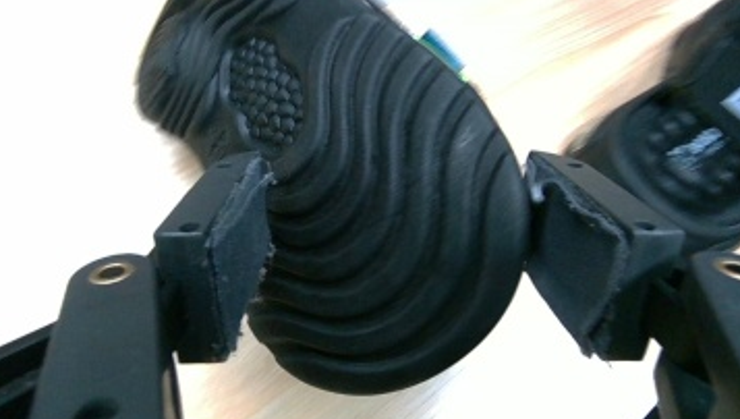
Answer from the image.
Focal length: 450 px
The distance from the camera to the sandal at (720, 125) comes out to 0.18 m.
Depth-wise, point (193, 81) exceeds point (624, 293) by 0.07 m.
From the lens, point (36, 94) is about 0.19 m away.
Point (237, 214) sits 0.08 m from the camera.
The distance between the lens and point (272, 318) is 0.11 m.
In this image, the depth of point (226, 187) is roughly 0.09 m.
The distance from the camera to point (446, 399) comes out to 0.16 m.
